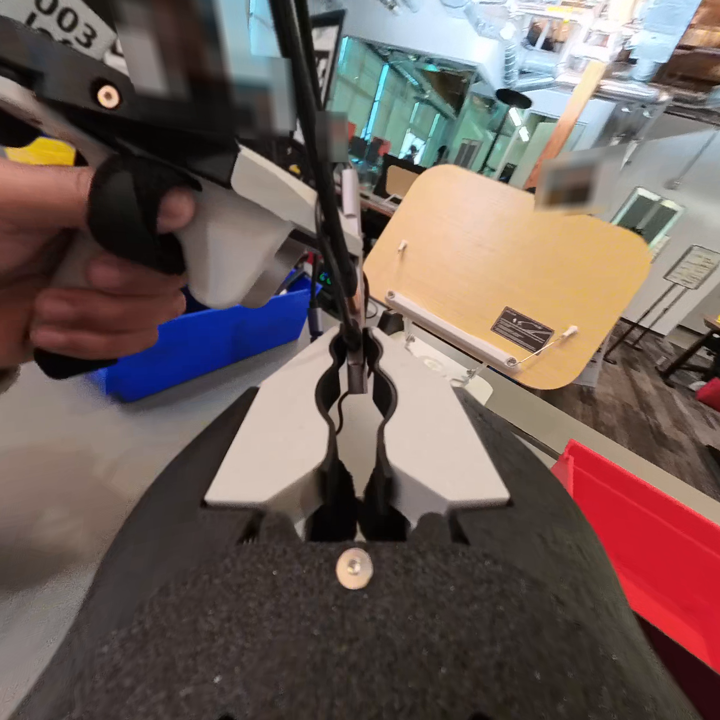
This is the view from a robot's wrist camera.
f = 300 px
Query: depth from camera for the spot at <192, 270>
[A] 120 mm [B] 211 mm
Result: [A]
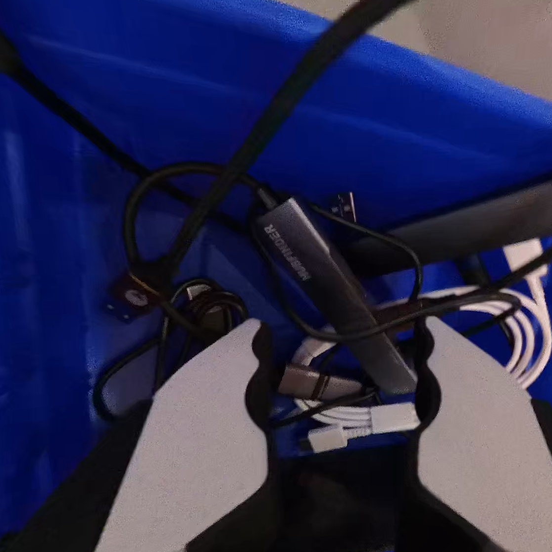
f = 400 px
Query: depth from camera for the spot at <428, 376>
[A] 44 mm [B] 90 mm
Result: [B]
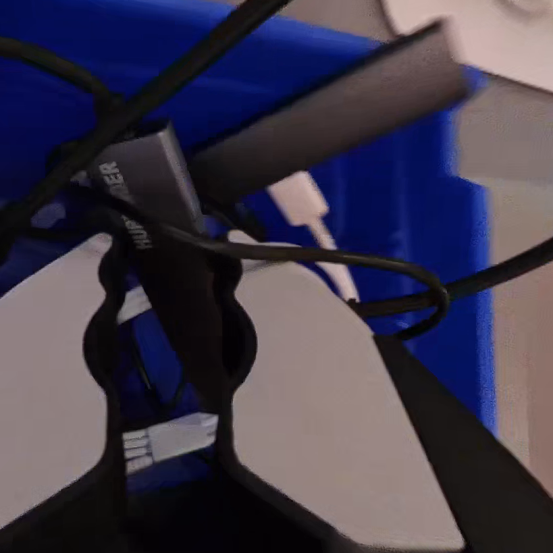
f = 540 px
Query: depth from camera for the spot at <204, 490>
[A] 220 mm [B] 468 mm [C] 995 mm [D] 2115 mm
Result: [A]
